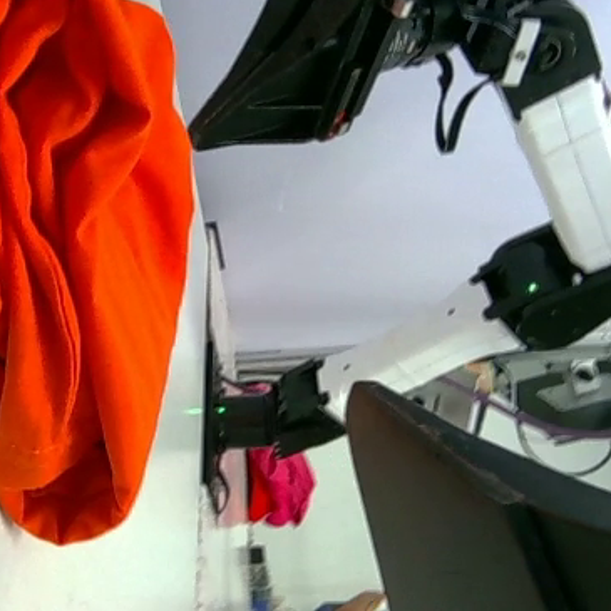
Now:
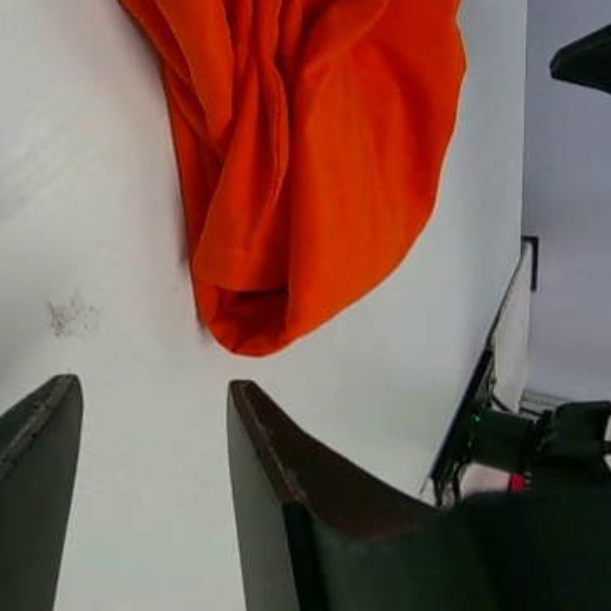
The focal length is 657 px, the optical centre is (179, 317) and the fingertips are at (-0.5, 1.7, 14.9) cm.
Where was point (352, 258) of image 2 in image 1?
[155, 393]
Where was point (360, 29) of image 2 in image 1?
[126, 169]
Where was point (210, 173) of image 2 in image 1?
out of view
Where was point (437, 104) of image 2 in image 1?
[175, 189]
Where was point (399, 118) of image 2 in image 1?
[140, 212]
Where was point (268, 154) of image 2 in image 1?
[57, 335]
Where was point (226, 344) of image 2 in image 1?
[49, 537]
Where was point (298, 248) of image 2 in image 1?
[109, 415]
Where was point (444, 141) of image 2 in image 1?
[186, 219]
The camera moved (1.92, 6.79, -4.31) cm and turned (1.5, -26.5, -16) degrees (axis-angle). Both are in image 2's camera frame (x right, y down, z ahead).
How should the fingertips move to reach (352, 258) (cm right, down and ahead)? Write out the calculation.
Same point in image 1: (155, 393)
Lens distortion: small
With the camera's turn undone = (155, 393) rotated by (-1.5, 26.5, 16) degrees = (447, 453)
Disparity in y = 453 - 258 = 195 px
Pixels from centre = 453 - 317 = 136 px
Depth = (focal length * move down - pixels from centre * move ahead) / disparity = (657 * 6.79 - 136 * (-4.31)) / 195 = (4461.03 - (-586.16)) / 195 = 5047.19 / 195 = 25.9 cm
Right of the camera = (x - centre x) * depth / focal length = (352 - 179) * 25.9 / 657 = 6.8 cm
Down from the camera = (y - centre y) * depth / focal length = (258 - 317) * 25.9 / 657 = -2.3 cm
Offset = (right, down, depth) - fingertips = (6.8, -2.3, 25.9) - (-0.5, 1.7, 14.9) = (7.3, -4.0, 11.0) cm
Would closing now pinch that exact spot? no
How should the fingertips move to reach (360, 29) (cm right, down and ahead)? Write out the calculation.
Same point in image 1: (126, 169)
Lens distortion: small
With the camera's turn undone = (126, 169) rotated by (-1.5, 26.5, 16) degrees = (484, 210)
Disparity in y = 210 - 29 = 181 px
Pixels from centre = 210 - 317 = -107 px
Depth = (focal length * move down - pixels from centre * move ahead) / disparity = (657 * 6.79 - (-107) * (-4.31)) / 181 = (4461.03 - 461.17) / 181 = 3999.86 / 181 = 22.1 cm
Right of the camera ~ 6.2 cm
Down from the camera ~ -9.8 cm
Offset = (right, down, depth) - fingertips = (6.2, -9.8, 22.1) - (-0.5, 1.7, 14.9) = (6.7, -11.5, 7.2) cm
Would closing now pinch that exact spot? no
